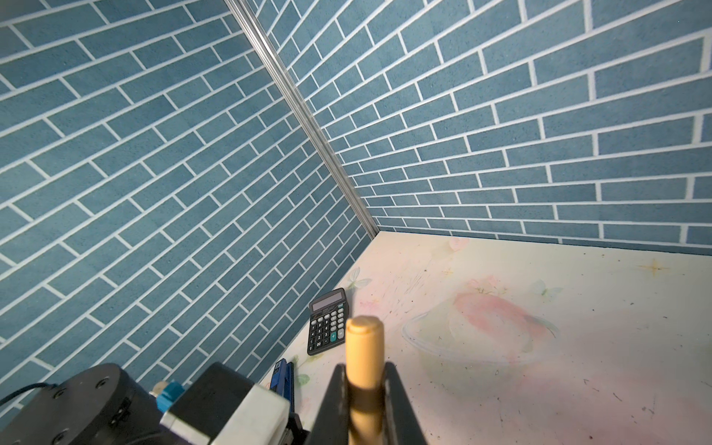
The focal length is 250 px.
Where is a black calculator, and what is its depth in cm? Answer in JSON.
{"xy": [330, 306], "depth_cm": 68.7}
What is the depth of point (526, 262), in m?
0.513
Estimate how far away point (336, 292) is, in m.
0.706
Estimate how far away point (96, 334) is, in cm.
49.8
